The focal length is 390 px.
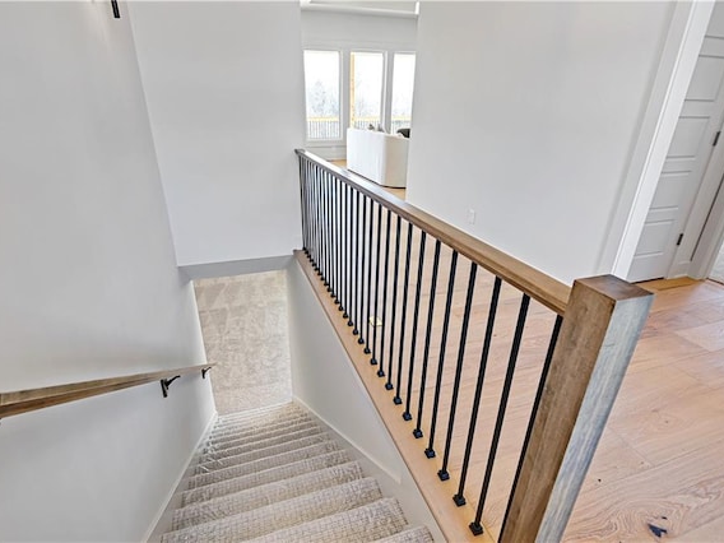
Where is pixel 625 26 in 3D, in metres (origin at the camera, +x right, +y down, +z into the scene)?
(1.37, -1.28, 2.08)

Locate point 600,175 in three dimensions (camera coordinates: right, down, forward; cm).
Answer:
(139, -56, 232)

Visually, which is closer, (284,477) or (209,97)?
(284,477)

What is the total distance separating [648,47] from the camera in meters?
1.99

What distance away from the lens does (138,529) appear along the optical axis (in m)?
1.62

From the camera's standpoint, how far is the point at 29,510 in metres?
0.97

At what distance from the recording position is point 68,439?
118cm

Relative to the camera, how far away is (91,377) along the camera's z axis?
54.5 inches

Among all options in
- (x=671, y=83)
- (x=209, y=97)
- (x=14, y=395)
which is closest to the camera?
(x=14, y=395)

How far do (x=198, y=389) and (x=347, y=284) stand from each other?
1985 millimetres

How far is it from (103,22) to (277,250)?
189 cm

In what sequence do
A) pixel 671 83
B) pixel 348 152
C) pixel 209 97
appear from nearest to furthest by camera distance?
pixel 671 83 → pixel 209 97 → pixel 348 152

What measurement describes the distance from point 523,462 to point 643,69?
2128 mm

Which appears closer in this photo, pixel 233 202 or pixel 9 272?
pixel 9 272

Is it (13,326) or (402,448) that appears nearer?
(13,326)

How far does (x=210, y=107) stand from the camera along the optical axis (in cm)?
268

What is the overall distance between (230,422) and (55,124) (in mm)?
3456

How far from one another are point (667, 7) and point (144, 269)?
298 cm

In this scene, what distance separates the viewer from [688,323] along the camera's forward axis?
7.66 ft

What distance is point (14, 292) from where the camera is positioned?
1.01 m

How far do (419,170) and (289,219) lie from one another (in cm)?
154

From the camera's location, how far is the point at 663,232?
108 inches

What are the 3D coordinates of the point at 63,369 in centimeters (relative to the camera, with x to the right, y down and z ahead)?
(-93, 30, 119)
